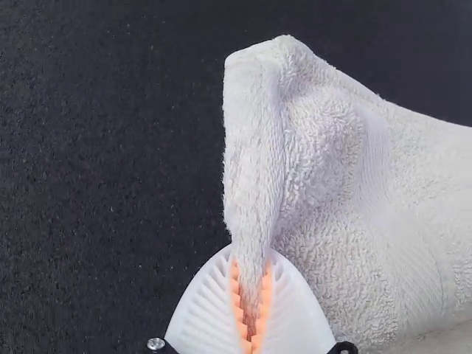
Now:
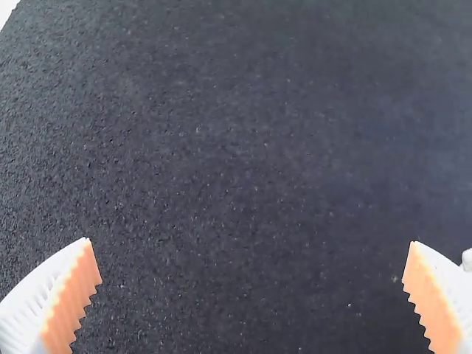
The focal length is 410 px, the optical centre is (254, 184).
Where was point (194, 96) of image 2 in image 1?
[37, 103]
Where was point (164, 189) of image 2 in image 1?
[16, 235]
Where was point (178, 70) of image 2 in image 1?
[21, 72]
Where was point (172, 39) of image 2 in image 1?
[17, 33]
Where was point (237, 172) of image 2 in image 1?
[89, 193]
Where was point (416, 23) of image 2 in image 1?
out of view
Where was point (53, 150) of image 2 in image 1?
out of view
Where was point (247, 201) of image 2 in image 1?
[104, 230]
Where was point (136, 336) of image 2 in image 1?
out of view
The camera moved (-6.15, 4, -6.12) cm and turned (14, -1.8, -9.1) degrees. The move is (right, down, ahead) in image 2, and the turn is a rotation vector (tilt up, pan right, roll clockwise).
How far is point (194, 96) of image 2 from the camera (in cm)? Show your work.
Match in image 1: (37, 103)
Lens distortion: too large to triangulate
Depth by eye ≈ 24.3 cm
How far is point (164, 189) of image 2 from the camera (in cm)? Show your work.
Match in image 1: (16, 235)
Lens distortion: too large to triangulate
Depth by eye ≈ 21.0 cm
